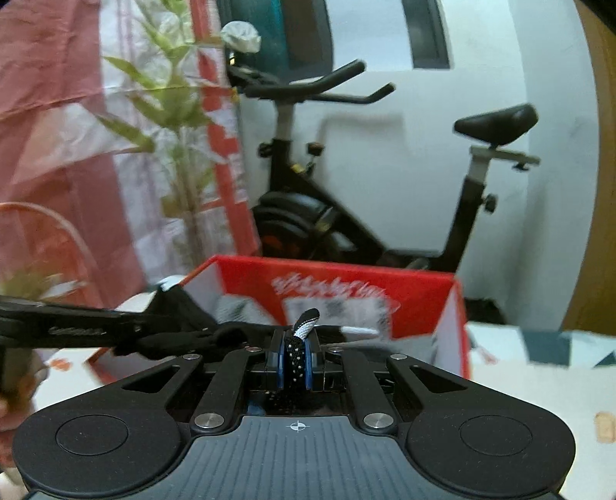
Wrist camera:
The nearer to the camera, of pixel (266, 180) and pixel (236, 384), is pixel (236, 384).
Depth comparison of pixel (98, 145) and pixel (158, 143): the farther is pixel (158, 143).
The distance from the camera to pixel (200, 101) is sixty-three centimetres.
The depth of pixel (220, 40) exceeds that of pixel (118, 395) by fifty-six centimetres.
